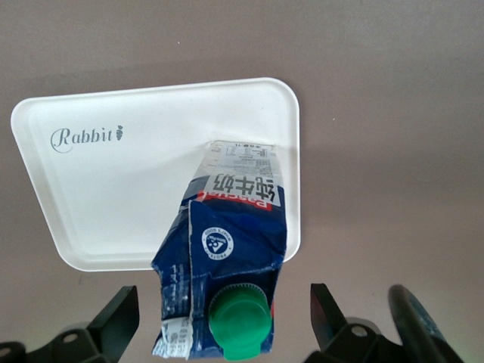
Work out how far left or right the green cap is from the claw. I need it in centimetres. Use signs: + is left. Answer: -0.8
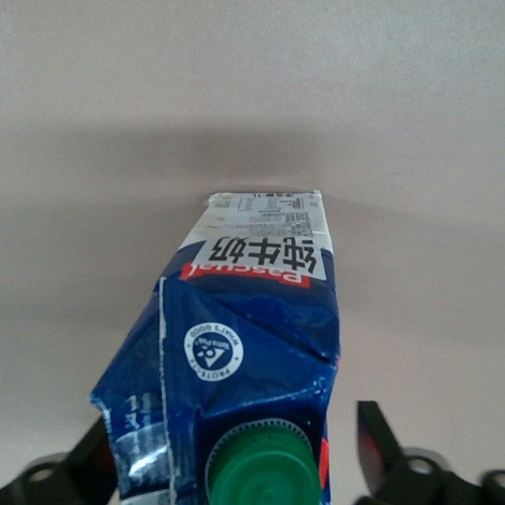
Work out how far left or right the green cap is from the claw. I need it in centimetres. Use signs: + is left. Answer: -0.8
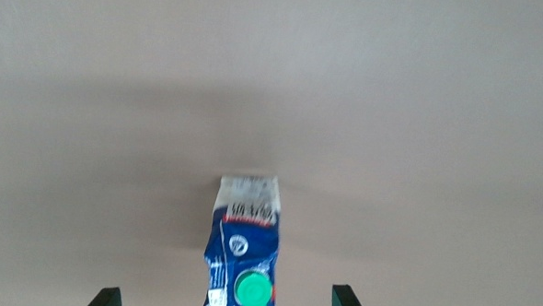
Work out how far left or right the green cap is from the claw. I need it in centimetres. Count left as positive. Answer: -1.5
